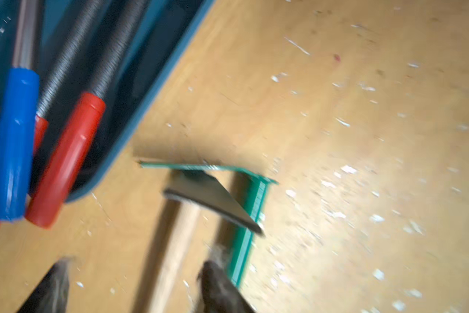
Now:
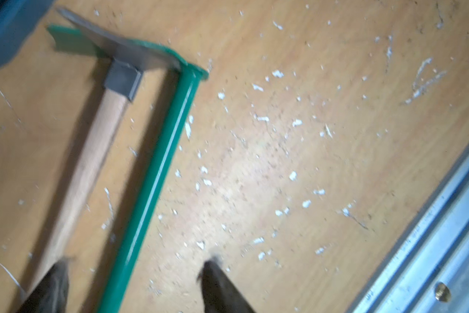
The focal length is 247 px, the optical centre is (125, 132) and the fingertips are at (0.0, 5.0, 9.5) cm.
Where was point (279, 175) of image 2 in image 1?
[362, 273]
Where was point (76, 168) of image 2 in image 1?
[161, 268]
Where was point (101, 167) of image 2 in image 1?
[181, 265]
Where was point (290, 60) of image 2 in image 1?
[361, 155]
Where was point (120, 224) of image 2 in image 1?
out of view
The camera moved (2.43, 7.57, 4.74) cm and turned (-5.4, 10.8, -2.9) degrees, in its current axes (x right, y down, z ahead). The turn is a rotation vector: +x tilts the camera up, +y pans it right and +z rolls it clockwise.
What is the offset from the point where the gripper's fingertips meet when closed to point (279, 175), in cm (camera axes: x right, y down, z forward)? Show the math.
In image 1: (362, 273)
Lens distortion: small, but non-square pixels can throw off triangulation
Depth by eye: about 24.8 cm
Right of the camera: about 15.4 cm
Down from the camera: about 4.0 cm
Offset = (right, down, depth) - fingertips = (15.4, 4.0, 24.8) - (0.0, 5.0, 9.5) = (15.4, -1.0, 15.3) cm
Between the fingers? no
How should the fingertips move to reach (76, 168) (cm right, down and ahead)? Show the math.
In image 1: (161, 268)
Lens distortion: small, but non-square pixels can throw off triangulation
Depth by eye: about 21.6 cm
Right of the camera = (x - centre x) * depth / focal length = (76 - 125) * 21.6 / 247 = -4.3 cm
Down from the camera = (y - centre y) * depth / focal length = (168 - 132) * 21.6 / 247 = 3.1 cm
Offset = (right, down, depth) - fingertips = (-4.3, 3.1, 21.6) - (0.0, 5.0, 9.5) = (-4.3, -1.9, 12.1) cm
Between the fingers? no
